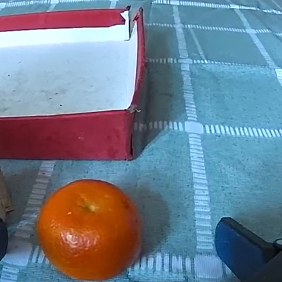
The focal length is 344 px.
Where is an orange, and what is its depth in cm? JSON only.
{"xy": [90, 229], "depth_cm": 12.7}
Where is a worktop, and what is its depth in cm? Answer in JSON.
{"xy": [276, 155], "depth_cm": 20.0}
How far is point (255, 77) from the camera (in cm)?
28.3
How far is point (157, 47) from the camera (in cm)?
33.5
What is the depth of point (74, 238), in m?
0.13
